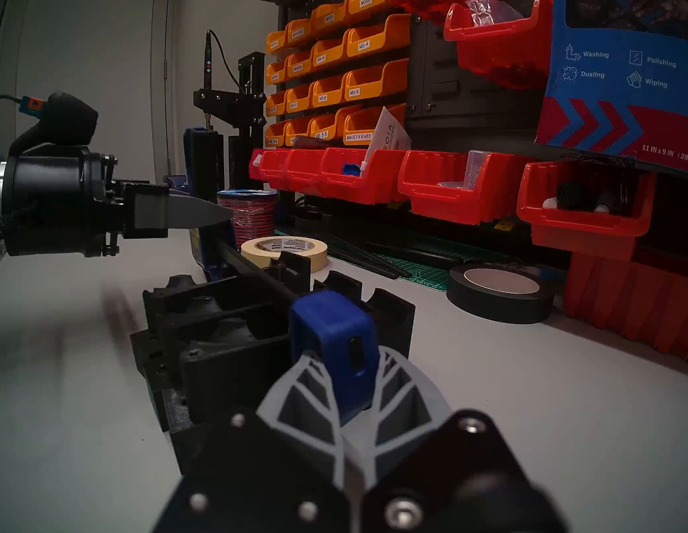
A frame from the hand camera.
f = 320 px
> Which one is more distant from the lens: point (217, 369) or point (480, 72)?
Point (480, 72).
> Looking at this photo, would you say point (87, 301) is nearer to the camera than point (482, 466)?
No.
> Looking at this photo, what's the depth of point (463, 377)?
21.3 cm.
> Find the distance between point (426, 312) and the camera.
30.9 cm.
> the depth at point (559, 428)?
16.3 cm.
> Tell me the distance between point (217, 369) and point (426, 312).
22.7 cm.
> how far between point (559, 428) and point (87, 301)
41.2 cm.
